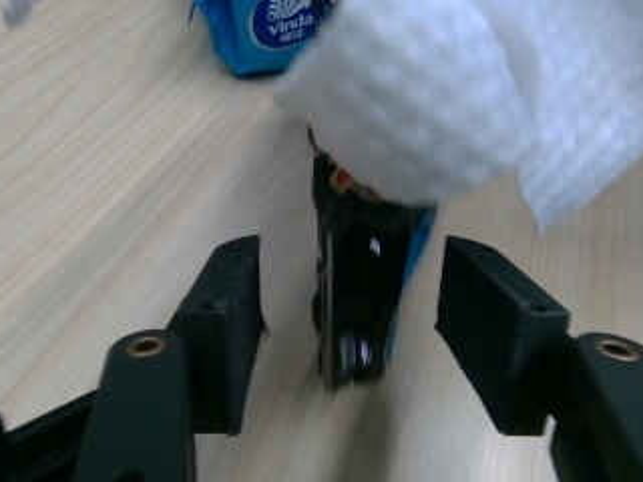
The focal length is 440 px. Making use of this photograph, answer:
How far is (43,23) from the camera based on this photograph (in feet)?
0.794

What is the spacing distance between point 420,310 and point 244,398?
0.081m

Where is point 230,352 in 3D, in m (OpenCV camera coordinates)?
(-0.015, 0.019, 0.072)

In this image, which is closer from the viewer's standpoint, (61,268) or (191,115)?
(61,268)

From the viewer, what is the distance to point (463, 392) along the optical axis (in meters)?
0.131

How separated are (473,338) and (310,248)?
8.2 centimetres

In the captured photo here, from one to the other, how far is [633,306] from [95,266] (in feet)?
0.615

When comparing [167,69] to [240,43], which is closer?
[240,43]

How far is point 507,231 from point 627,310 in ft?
0.155

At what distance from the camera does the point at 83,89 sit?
208 millimetres

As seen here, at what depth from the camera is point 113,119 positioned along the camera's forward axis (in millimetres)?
196

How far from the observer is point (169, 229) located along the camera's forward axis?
160 millimetres

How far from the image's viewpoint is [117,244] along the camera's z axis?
0.155 metres

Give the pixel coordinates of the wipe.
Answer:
(491, 91)

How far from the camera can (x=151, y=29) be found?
24.4 cm

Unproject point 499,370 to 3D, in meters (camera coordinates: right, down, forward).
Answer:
(0.031, 0.023, 0.078)

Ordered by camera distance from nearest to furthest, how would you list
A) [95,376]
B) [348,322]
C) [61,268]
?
[348,322], [95,376], [61,268]

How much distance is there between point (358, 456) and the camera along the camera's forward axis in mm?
118
